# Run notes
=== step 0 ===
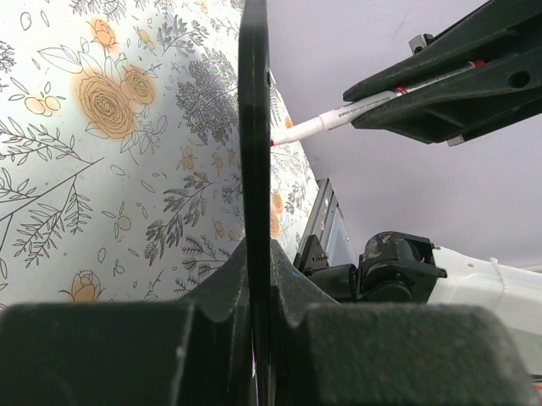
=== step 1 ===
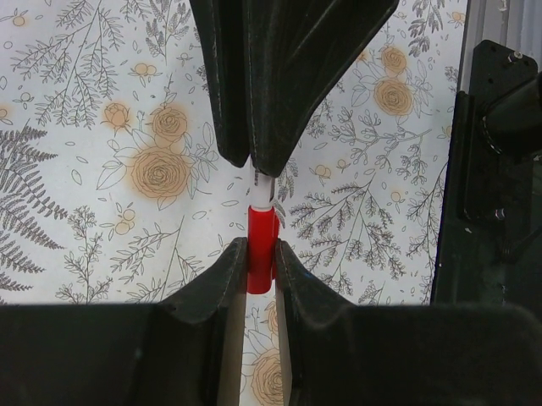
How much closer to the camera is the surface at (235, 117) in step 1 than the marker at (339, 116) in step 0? 66 mm
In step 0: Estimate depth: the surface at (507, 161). roughly 559 mm
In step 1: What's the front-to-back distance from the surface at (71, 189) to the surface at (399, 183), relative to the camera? roughly 54 mm
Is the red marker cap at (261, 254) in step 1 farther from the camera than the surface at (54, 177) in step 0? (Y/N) N
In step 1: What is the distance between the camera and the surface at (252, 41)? roughly 93 mm
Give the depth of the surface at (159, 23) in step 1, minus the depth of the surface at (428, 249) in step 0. -79 mm
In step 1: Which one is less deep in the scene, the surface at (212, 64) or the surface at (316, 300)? the surface at (316, 300)
